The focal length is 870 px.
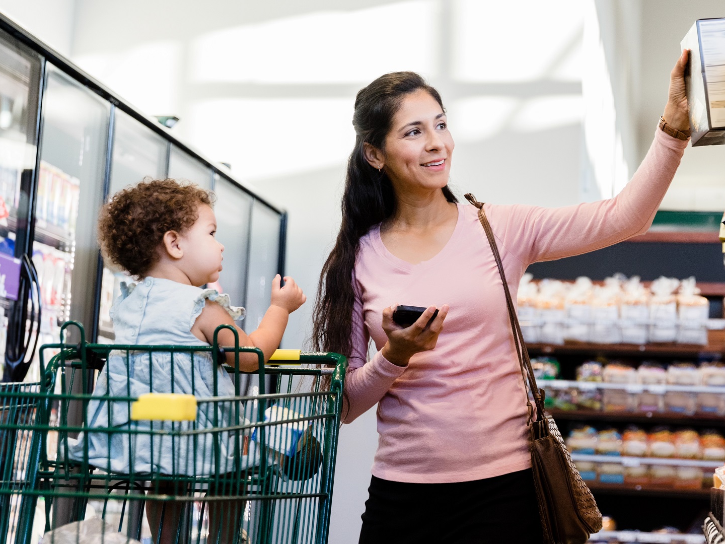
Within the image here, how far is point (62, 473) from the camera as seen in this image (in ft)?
4.87

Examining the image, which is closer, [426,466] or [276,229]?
[426,466]

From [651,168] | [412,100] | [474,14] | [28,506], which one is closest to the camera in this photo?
[28,506]

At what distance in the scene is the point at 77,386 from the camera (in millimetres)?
2537

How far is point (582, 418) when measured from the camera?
14.9 ft

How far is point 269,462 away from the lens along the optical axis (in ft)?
4.55

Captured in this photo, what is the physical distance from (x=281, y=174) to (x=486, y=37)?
5.17 ft

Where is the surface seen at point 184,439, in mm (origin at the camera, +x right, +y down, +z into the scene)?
(-307, 290, 1517)

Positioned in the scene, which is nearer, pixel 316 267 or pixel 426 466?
pixel 426 466

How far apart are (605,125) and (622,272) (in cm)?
212

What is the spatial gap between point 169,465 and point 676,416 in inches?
141

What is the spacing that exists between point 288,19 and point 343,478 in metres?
2.98

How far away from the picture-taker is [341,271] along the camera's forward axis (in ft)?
6.34

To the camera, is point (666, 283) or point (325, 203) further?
point (325, 203)

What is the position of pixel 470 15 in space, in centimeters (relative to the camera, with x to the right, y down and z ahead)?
(69, -162, 548)

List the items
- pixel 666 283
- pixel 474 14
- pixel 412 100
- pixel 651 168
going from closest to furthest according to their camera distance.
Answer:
pixel 651 168
pixel 412 100
pixel 666 283
pixel 474 14

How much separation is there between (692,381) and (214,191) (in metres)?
2.72

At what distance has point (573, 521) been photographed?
63.5 inches

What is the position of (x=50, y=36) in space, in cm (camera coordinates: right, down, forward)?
(-203, -153, 577)

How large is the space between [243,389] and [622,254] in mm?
2343

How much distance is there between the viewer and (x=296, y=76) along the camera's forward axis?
5.73m

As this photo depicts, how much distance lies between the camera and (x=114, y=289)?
13.1 feet

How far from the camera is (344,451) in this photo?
5243 millimetres
